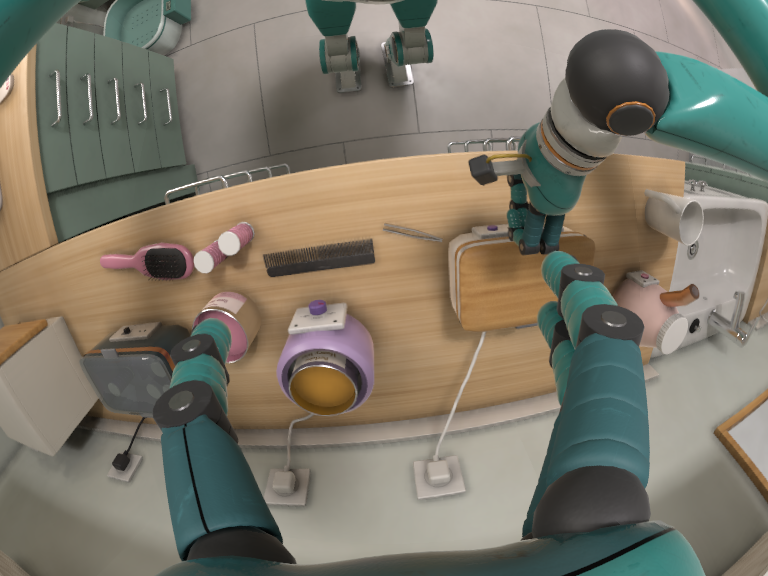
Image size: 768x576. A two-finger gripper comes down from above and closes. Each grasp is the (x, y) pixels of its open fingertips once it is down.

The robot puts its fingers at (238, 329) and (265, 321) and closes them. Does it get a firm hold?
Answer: Yes

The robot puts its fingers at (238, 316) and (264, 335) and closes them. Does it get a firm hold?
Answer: No

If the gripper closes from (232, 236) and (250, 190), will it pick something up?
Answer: No

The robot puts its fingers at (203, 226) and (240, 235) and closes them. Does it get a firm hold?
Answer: No

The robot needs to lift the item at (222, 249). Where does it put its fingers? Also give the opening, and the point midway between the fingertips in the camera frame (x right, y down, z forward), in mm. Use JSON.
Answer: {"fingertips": [[227, 222], [247, 253]], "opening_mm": 55, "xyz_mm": [-215, -73, 443]}

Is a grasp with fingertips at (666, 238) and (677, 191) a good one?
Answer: Yes

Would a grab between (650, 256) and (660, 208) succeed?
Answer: No

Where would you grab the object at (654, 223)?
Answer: [[665, 239], [674, 191]]

